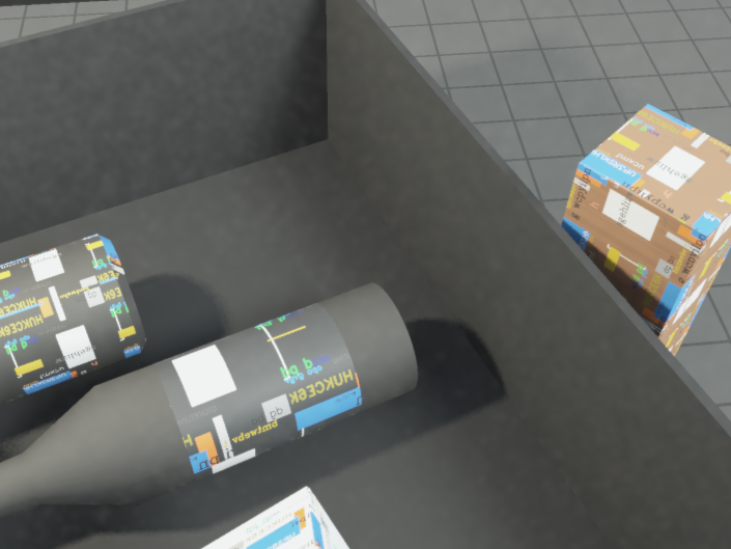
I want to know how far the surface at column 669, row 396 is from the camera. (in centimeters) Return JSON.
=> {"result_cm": 42.8}
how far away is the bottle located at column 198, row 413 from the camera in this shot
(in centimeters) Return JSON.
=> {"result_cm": 50.7}
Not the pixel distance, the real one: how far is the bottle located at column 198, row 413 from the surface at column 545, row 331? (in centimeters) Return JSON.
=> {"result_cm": 20.8}
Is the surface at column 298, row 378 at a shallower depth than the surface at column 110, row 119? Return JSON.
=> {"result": true}
